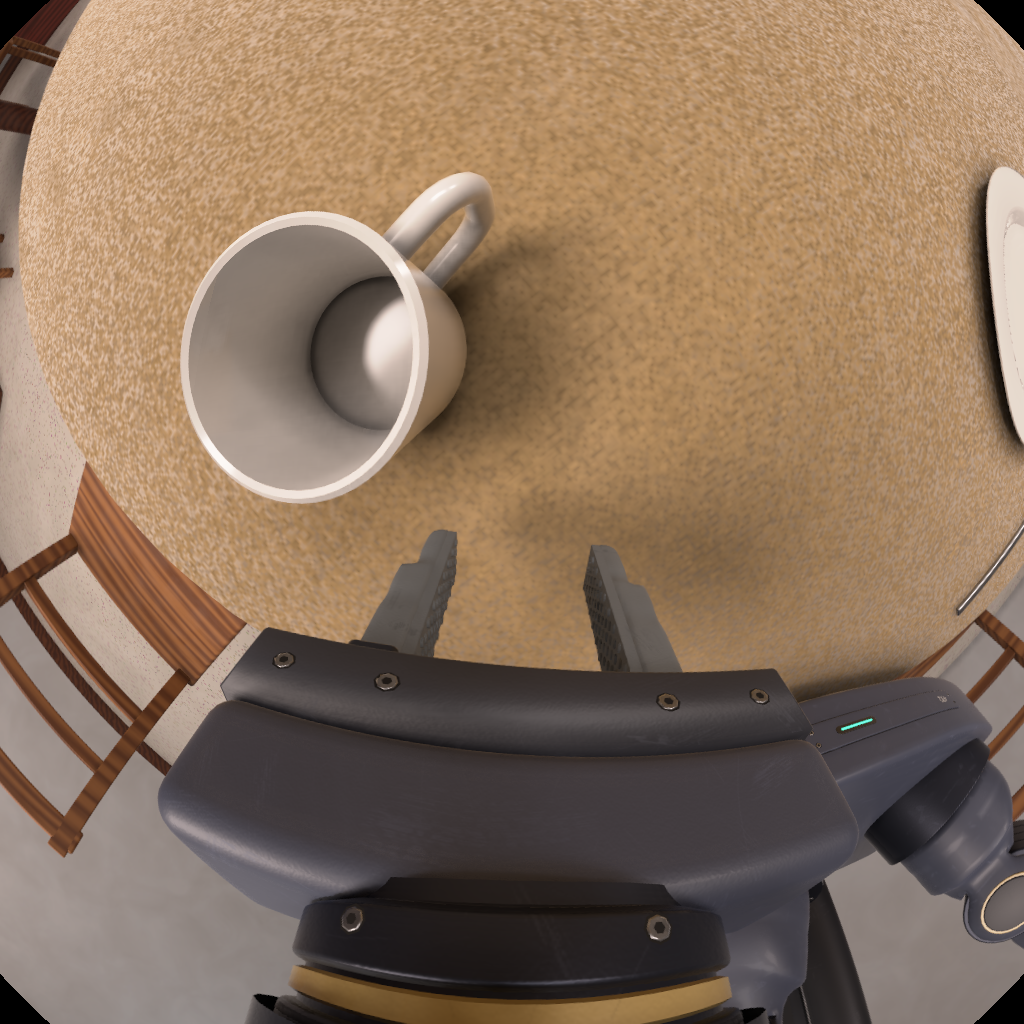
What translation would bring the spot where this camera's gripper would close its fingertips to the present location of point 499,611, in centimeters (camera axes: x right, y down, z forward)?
(-1.1, 3.7, 6.5)

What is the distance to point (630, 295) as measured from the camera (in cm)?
16.5

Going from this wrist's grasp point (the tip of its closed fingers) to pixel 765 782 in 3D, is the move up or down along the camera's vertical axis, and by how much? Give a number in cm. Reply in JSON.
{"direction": "down", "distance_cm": 2.4}

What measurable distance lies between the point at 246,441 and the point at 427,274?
0.093 meters

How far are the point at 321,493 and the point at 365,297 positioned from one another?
0.107 metres

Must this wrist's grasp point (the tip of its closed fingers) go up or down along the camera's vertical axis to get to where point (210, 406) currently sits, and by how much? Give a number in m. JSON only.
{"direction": "up", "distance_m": 0.053}

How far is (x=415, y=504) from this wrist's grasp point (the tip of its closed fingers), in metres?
0.071

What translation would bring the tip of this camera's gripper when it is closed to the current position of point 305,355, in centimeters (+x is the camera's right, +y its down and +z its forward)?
(-10.0, -9.2, 0.5)

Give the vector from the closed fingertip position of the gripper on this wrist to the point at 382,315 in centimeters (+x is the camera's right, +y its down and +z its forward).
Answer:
(-6.2, -10.7, 0.3)

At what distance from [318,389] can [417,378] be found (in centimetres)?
11.0

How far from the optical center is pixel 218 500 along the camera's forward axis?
208 mm

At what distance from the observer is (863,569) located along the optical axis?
21.3 cm

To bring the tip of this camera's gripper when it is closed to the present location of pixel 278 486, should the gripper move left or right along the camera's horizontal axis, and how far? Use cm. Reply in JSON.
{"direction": "left", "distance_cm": 7.4}

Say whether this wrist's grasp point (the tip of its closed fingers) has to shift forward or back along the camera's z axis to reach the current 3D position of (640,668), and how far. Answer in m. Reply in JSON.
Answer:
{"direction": "back", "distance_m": 0.069}

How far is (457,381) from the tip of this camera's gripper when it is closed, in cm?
7.8

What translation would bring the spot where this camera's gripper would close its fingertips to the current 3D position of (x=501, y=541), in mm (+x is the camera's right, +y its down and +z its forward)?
(-9, -4, 49)

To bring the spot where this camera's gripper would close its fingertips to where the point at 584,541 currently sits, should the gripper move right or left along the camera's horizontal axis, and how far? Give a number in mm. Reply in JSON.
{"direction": "right", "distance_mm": 33}

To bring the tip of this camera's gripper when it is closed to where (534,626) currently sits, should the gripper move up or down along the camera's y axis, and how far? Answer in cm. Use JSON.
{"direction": "down", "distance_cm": 4.6}

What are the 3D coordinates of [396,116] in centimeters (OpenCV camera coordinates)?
(-5.6, -19.2, 13.1)

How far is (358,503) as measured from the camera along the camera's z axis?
0.206 meters
